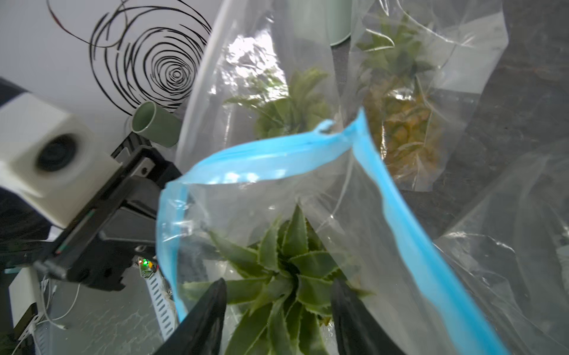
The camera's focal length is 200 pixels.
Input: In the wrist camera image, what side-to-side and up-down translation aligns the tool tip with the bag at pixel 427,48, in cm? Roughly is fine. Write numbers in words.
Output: right sixteen centimetres; up eleven centimetres
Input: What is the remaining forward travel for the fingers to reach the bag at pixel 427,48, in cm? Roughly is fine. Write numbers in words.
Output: nineteen centimetres
